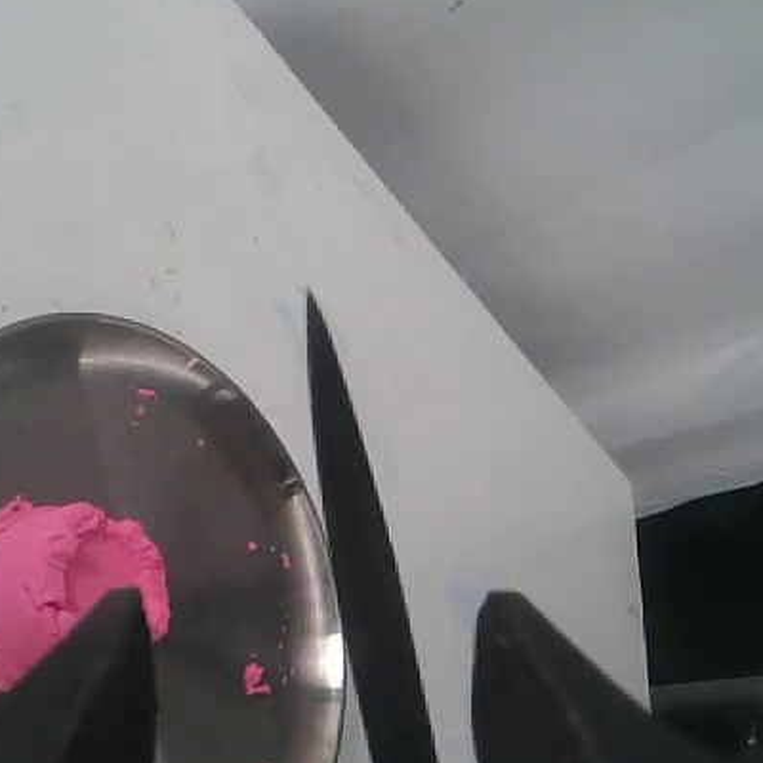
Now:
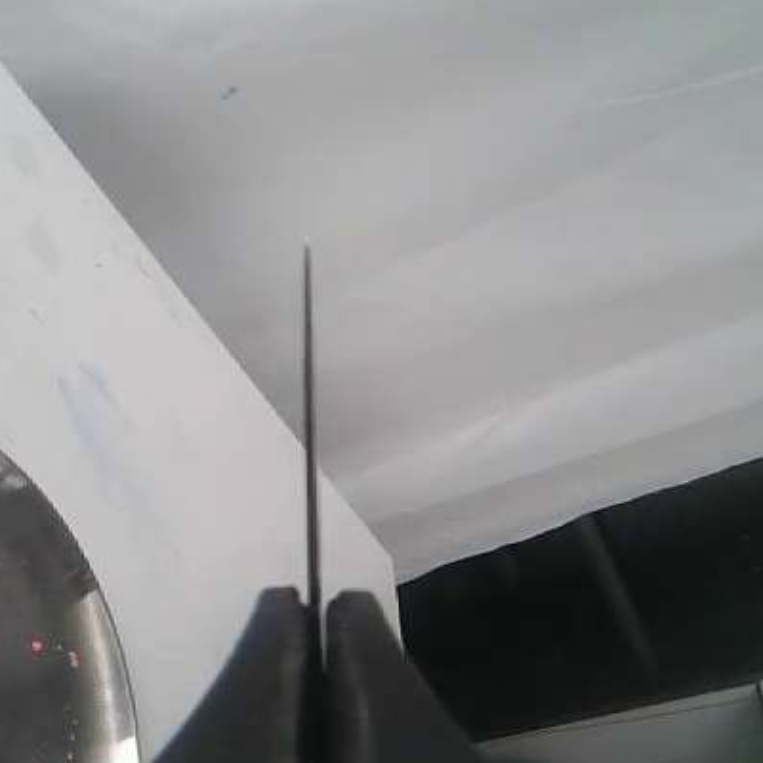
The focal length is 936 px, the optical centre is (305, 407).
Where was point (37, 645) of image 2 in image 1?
[252, 545]
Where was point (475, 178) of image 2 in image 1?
[733, 70]
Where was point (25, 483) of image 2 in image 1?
[236, 395]
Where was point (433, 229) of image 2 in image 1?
[683, 130]
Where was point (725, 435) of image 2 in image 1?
out of view
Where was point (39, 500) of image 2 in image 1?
[247, 410]
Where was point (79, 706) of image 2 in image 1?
[288, 603]
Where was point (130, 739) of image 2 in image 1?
[337, 634]
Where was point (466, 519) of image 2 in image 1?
[720, 445]
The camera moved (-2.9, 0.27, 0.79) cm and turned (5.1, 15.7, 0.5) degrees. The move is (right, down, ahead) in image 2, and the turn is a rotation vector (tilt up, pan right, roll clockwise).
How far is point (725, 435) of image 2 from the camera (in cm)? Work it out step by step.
In image 1: out of view, so can't triangulate
Depth ~ 101.9 cm
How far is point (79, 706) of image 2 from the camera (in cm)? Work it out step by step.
In image 1: (288, 603)
Lens distortion: small
With the camera's turn undone = (288, 603) rotated by (-5.1, -15.7, -0.5) degrees = (22, 705)
Disparity in x = 22 - 79 = -57 px
Pixels from centre = 22 - 305 = -283 px
Depth = (focal length * move right - pixels from centre * move ahead) / disparity = (936 * (-2.9) - (-283) * 0.79) / (-57) = (-2714.4 - (-223.57)) / (-57) = -2490.83 / (-57) = 43.7 cm
